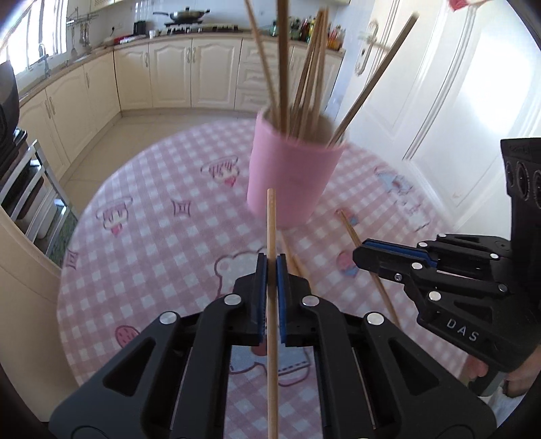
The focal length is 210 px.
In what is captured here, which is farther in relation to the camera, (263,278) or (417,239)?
(417,239)

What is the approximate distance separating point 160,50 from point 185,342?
1943 millimetres

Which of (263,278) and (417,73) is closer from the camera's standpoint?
(263,278)

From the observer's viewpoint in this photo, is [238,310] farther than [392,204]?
No

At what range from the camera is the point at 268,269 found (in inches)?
4.60

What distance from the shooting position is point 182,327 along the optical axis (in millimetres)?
64

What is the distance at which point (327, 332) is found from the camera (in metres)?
0.061

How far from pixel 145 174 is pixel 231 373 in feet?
0.825

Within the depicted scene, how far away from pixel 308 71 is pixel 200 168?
0.179 m

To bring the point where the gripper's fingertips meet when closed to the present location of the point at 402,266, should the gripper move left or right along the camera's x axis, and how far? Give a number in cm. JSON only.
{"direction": "right", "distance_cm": 8.1}

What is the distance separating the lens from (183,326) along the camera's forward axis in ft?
0.212

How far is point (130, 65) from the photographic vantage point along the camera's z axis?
3.867ft

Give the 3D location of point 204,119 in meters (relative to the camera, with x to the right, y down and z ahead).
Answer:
(-0.591, -0.778, 1.637)

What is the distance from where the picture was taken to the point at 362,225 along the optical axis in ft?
0.813

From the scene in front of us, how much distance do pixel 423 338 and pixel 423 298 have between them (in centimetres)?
16.4

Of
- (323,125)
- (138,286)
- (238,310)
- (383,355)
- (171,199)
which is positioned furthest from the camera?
(171,199)

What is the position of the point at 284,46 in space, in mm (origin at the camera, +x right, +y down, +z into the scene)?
(6, -86, 87)

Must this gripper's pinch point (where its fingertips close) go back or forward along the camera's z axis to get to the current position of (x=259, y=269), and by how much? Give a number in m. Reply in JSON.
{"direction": "back", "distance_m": 0.027}

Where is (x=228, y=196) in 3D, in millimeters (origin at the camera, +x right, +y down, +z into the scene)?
(-52, -14, 240)

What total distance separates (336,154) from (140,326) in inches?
8.72

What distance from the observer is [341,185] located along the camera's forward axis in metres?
0.289

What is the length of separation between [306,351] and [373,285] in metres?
0.101

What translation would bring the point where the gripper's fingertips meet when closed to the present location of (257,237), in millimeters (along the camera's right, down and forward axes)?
(-15, -5, 82)

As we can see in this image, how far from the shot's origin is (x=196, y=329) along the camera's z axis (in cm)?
6.5

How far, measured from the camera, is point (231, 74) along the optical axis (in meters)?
1.417

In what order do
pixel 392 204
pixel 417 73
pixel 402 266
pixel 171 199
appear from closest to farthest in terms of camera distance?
pixel 402 266, pixel 171 199, pixel 392 204, pixel 417 73

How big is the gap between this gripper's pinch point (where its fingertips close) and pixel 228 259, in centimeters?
7.6
